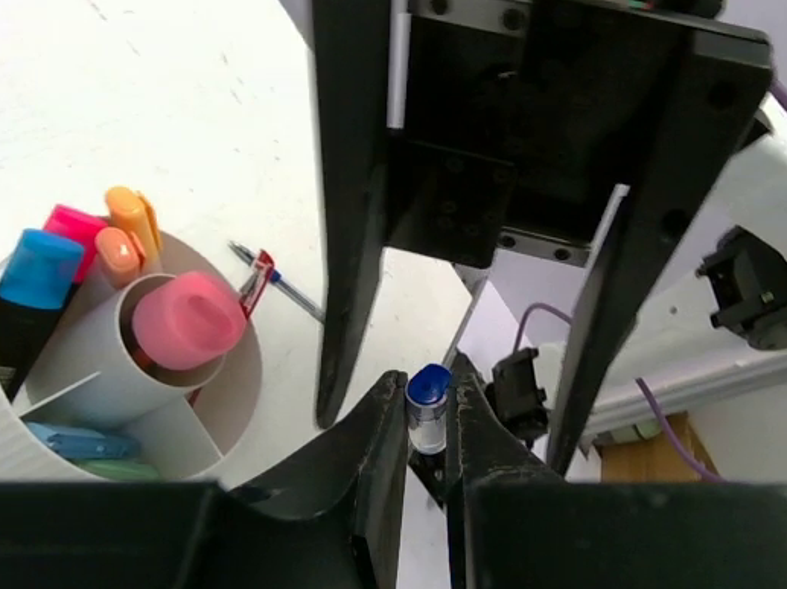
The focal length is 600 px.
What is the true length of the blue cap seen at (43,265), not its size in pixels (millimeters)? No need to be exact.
36
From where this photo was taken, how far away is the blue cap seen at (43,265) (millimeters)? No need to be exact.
268
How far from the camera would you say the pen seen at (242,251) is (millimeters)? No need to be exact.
520
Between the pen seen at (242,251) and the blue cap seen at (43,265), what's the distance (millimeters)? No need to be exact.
254
